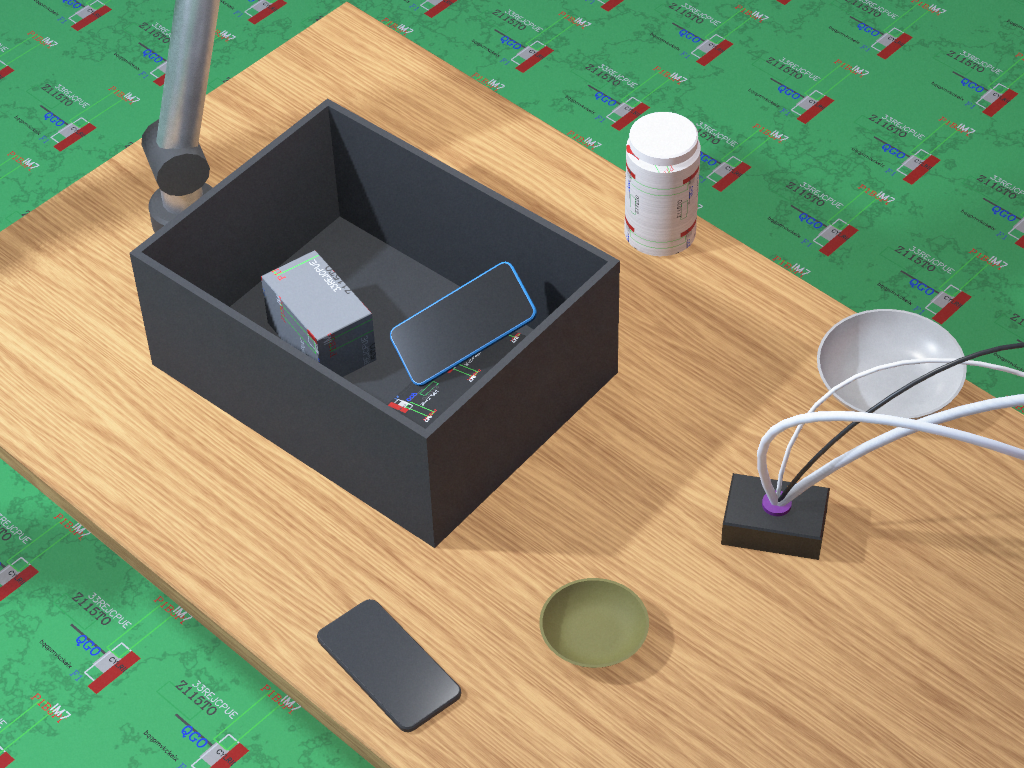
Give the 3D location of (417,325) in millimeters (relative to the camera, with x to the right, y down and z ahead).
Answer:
(-98, -61, 2406)

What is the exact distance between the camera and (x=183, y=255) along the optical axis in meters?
2.420

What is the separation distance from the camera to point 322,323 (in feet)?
7.919

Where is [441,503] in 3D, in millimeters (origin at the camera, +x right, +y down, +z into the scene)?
(-69, 118, 2276)

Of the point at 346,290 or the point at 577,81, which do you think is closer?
the point at 346,290

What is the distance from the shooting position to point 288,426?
7.744ft

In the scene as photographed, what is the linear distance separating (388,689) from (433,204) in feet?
1.852

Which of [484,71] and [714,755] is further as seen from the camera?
[484,71]

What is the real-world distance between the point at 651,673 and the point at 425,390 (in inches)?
15.55

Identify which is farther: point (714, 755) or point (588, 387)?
point (588, 387)

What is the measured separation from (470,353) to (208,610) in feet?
1.238

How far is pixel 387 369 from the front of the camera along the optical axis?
246.9cm

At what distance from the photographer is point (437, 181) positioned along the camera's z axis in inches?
96.47

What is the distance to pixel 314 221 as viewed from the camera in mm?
2589

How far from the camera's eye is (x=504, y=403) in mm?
2281

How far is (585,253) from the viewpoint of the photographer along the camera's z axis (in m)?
2.352

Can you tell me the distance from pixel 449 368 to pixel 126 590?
0.952 meters

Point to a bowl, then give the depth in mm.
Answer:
(594, 622), 2243 mm
